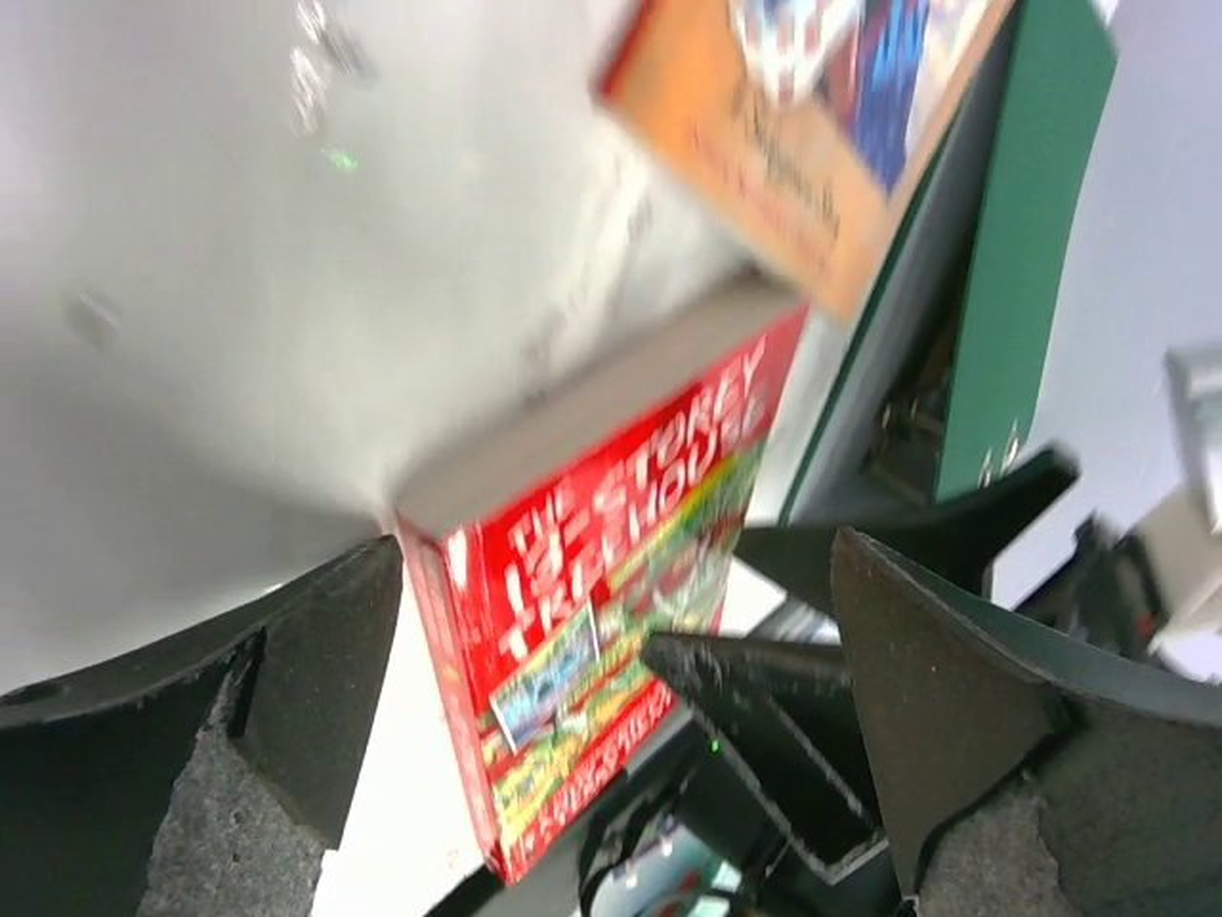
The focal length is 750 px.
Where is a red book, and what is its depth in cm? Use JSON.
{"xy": [575, 533], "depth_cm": 17.8}
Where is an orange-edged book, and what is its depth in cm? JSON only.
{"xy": [804, 113], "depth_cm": 17.9}
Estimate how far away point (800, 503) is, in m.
0.396
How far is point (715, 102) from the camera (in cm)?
15.6
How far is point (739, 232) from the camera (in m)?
0.182
